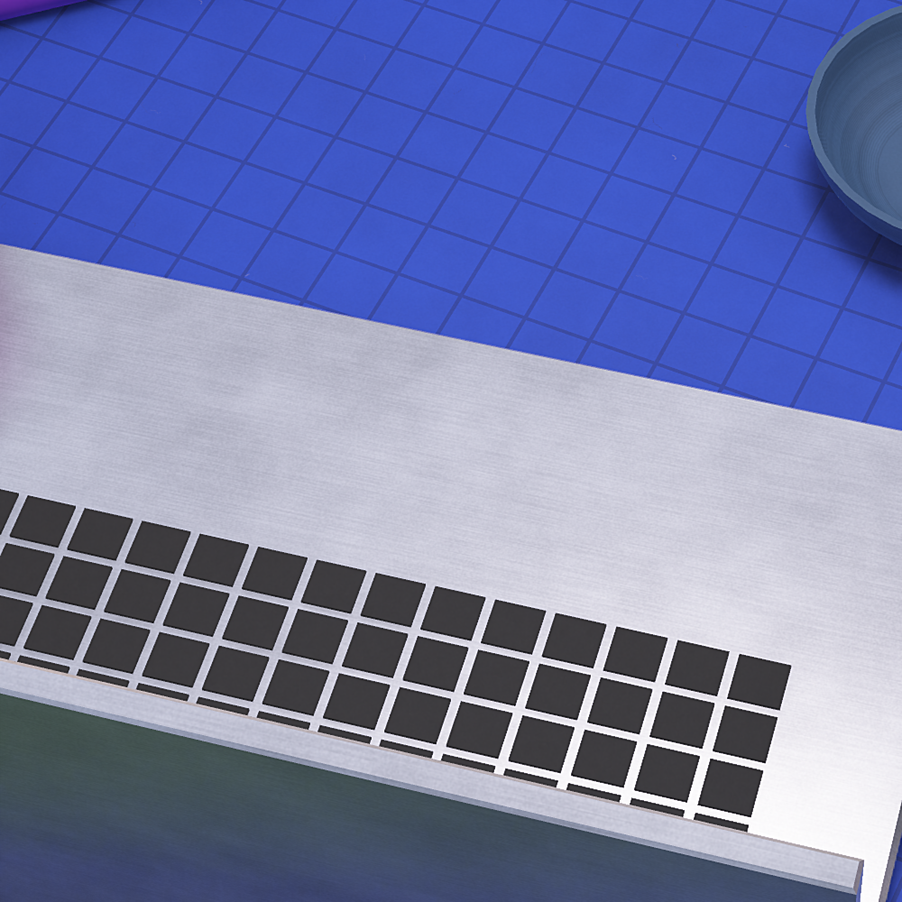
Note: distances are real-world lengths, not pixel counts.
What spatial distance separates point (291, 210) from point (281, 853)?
1.190 ft

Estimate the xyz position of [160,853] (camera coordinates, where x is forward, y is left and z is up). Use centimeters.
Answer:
(80.1, 7.3, -10.1)

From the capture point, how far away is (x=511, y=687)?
950 mm

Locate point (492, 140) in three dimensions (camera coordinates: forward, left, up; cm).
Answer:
(110.2, -1.4, 10.7)

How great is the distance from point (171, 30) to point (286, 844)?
17.85 inches

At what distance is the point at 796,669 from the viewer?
953mm

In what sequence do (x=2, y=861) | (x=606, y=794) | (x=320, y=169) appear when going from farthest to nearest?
(x=320, y=169)
(x=606, y=794)
(x=2, y=861)

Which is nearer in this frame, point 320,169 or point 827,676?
point 827,676

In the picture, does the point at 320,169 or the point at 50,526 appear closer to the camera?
the point at 50,526

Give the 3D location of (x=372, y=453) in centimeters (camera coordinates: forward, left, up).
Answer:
(100.6, 2.5, -0.1)

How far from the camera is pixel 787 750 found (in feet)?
3.07

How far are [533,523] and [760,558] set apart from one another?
71mm

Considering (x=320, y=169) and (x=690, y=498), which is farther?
(x=320, y=169)

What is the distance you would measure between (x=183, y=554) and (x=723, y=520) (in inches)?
6.59

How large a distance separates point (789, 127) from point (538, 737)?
271 mm

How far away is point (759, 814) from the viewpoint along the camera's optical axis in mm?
923

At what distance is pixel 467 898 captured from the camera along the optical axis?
76.1 cm

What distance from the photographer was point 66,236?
1.08 m

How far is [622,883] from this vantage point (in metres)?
0.71

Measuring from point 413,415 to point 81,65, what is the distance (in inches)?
8.15

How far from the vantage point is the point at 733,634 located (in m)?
0.96

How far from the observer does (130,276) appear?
1.05 meters

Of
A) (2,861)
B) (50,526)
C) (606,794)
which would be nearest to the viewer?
(2,861)
